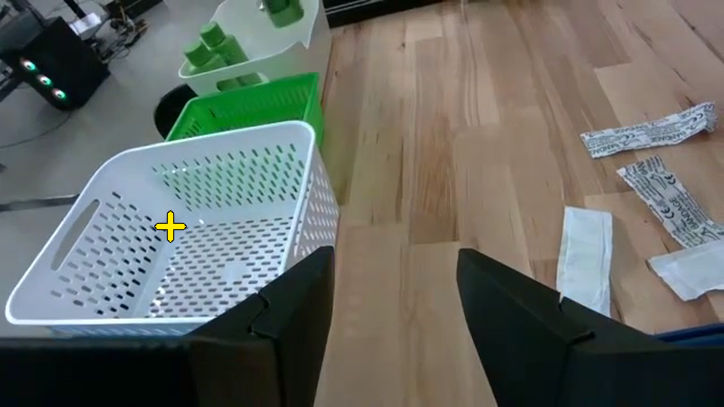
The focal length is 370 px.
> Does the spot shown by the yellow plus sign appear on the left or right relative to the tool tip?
left
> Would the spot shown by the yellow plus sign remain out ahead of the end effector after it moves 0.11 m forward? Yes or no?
yes
